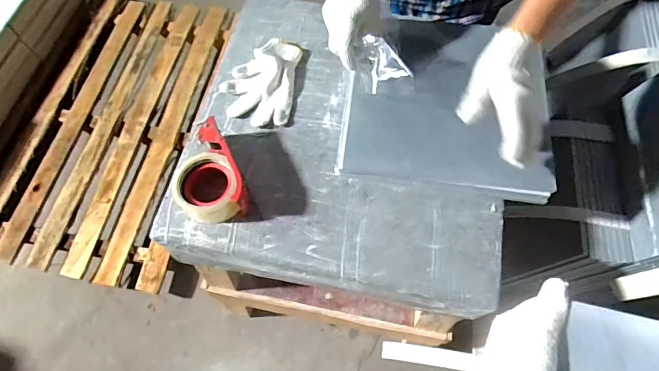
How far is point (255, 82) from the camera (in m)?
0.713
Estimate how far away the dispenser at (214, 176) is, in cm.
62.4
